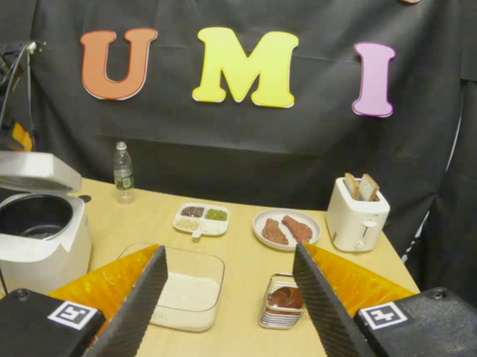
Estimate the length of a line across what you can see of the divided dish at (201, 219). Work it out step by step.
Physical span: about 16.3 cm
Opposite edges: (175, 216), (228, 225)
Span in the image = sqrt((228 - 175)^2 + (225 - 216)^2) = 54 px
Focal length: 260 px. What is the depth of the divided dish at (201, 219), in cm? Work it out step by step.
Depth = focal length * physical span / span in the image = 260 * 16.3 / 54 = 78.5 cm
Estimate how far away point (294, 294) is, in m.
0.385
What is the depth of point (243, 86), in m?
0.901
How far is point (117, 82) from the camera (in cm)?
88.7
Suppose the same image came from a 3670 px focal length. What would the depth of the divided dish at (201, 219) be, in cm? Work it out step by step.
Depth = focal length * physical span / span in the image = 3670 * 16.3 / 54 = 1107.8 cm
